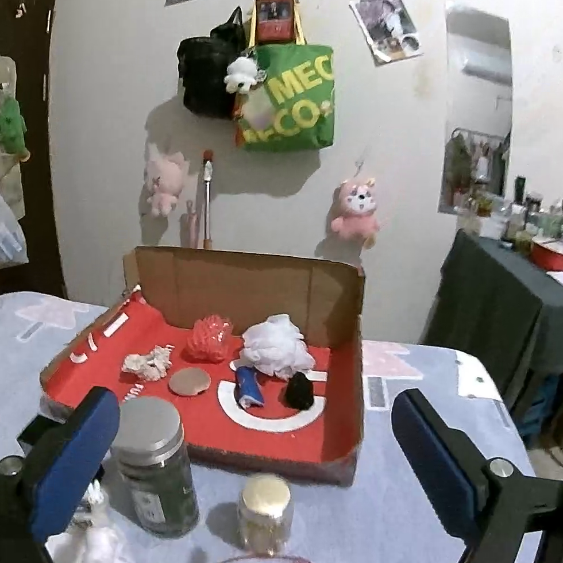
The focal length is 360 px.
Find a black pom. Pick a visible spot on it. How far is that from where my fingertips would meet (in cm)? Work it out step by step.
Where the fingertips would meet: at (255, 390), depth ≈ 12.9 cm
Black pom: at (299, 392), depth ≈ 40.2 cm
Forward = object depth - fingertip depth = 40.2 - 12.9 = 27.3 cm
Right of the fingertips ≈ 5.4 cm
Down from the fingertips ≈ 8.0 cm
Total distance = √(forward² + right² + down²) = √(27.3² + 5.4² + 8.0²) = 29.0 cm
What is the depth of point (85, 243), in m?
1.606
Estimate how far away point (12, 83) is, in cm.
104.6
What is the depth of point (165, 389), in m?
0.435
